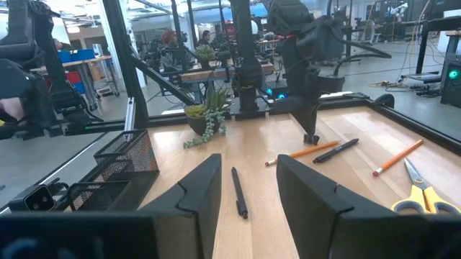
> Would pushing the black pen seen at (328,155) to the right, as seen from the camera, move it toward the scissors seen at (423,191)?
Yes
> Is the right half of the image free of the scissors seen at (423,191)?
No
